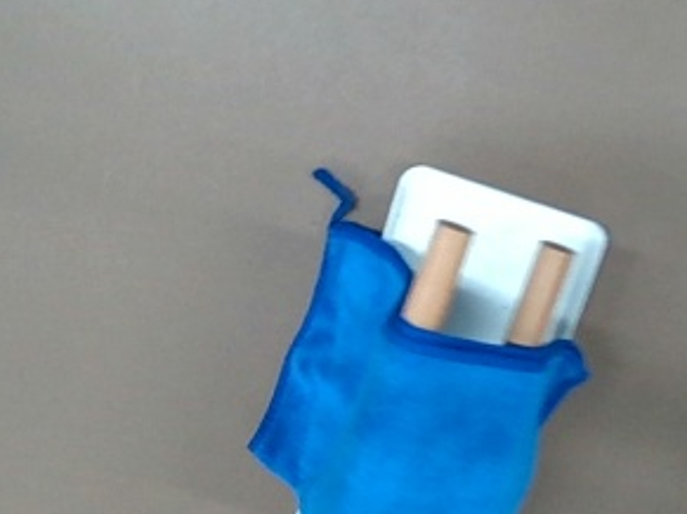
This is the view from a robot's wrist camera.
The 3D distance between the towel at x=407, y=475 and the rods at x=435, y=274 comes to 8.3 cm.
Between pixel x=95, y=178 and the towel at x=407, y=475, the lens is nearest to the towel at x=407, y=475.
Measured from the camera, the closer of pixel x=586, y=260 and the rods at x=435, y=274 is the rods at x=435, y=274.
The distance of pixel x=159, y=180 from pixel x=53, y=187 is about 6.1 cm.
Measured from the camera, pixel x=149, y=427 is 52.1 cm away.
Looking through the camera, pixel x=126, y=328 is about 51.4 cm away.
